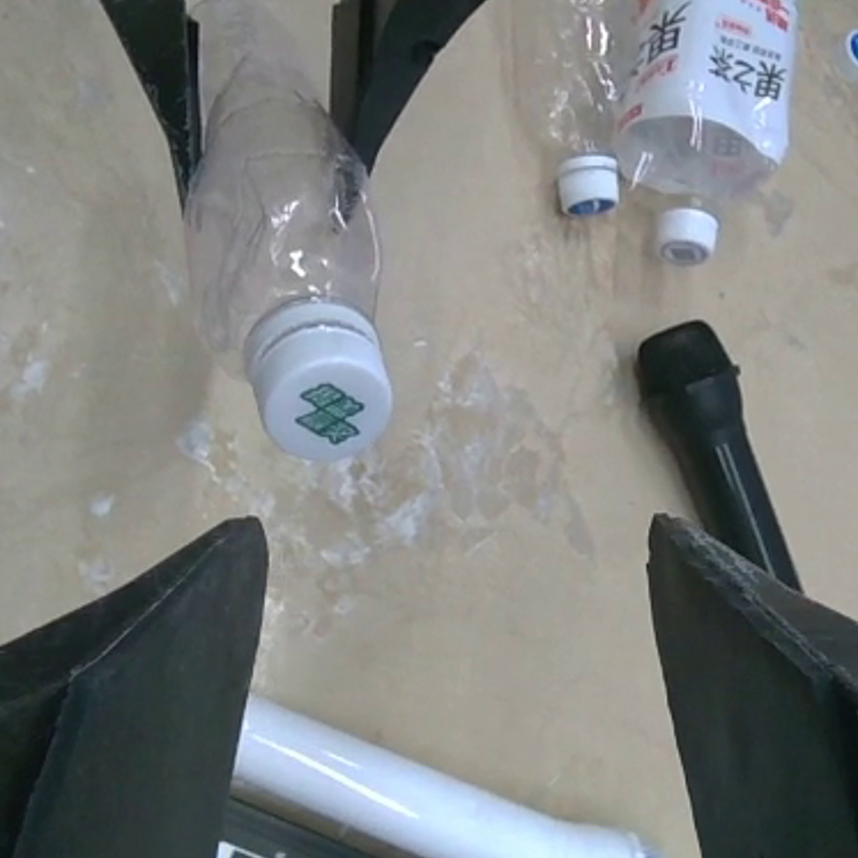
Could you estimate how far the bottle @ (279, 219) is from the gripper's fingertips in each direction? Please give signed x, y, z in centimetres, where the axes are x right, y down, z forward.
(-4.3, -6.8, 6.6)
